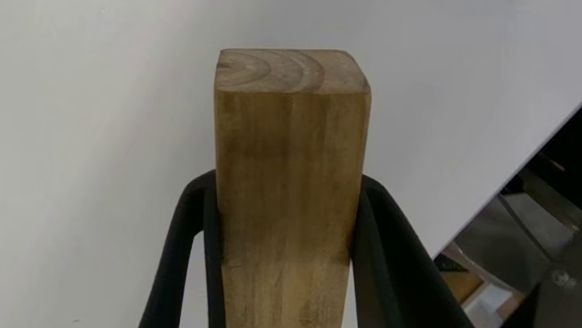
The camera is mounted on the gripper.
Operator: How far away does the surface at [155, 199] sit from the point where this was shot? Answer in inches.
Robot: 9.7 in
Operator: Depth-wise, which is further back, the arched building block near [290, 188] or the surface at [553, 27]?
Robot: The surface at [553, 27]
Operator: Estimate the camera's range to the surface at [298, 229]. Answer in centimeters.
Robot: 10.6 cm
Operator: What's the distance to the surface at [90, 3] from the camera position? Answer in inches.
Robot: 8.1 in
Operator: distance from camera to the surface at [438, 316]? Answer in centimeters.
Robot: 8.5 cm
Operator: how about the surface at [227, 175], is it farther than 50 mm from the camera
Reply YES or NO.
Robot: YES
